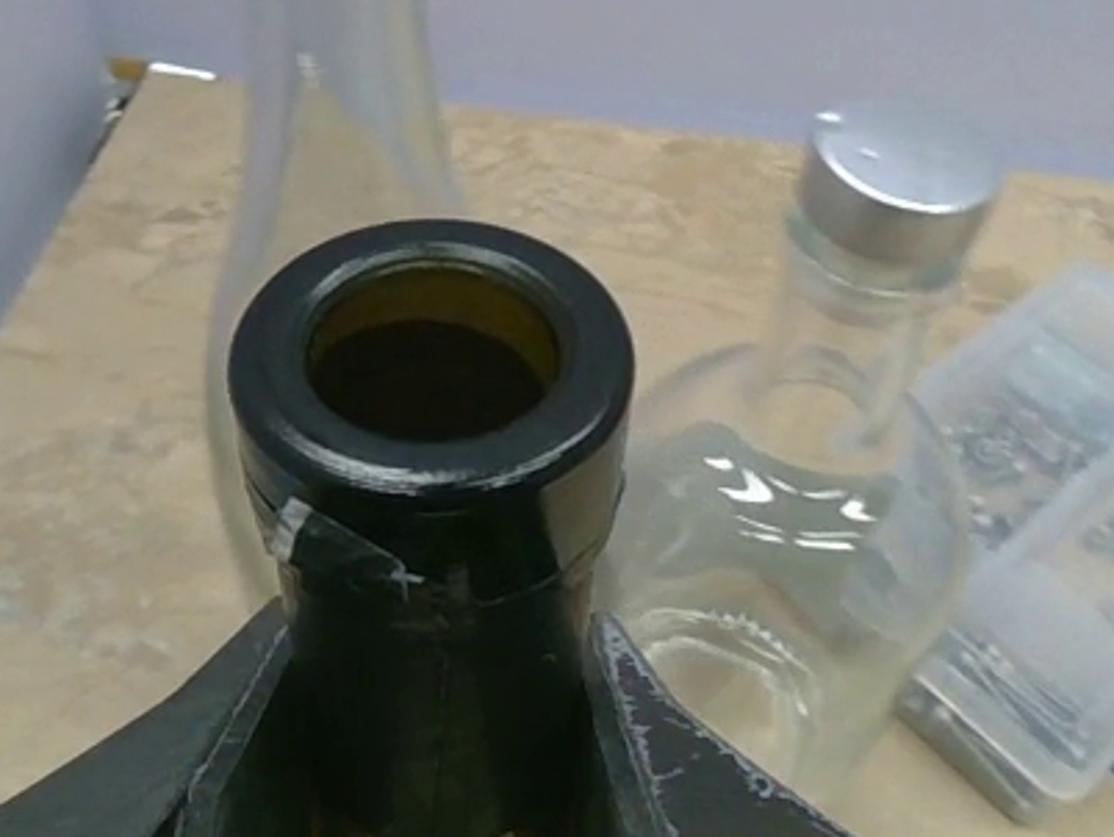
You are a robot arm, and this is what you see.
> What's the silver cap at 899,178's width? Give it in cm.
Roughly 3.1 cm.
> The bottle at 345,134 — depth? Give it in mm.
Around 222 mm.
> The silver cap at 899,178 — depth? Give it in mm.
The depth is 202 mm.
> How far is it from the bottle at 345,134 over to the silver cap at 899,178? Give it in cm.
That's roughly 9.9 cm.
